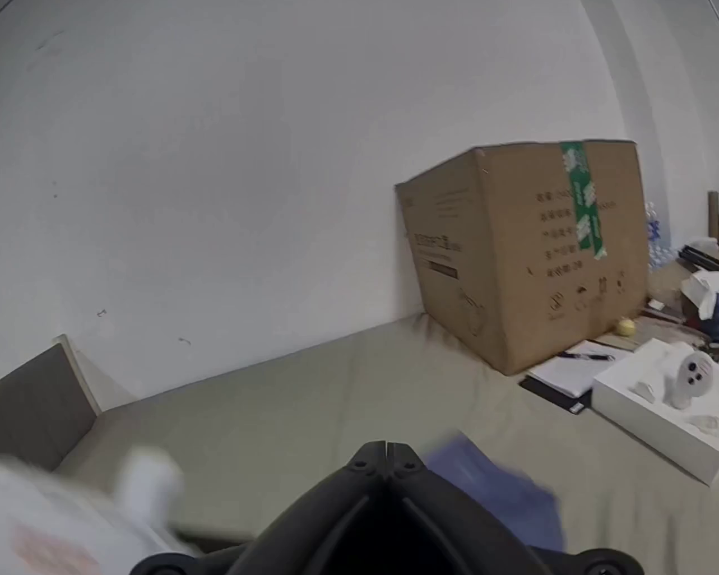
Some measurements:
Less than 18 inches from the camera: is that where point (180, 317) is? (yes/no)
no

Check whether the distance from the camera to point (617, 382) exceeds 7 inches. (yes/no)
yes

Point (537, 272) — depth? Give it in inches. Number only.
23.4

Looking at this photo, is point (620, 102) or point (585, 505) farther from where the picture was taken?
point (620, 102)

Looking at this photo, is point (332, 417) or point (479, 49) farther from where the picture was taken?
point (479, 49)

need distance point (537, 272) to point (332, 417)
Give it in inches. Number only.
21.3

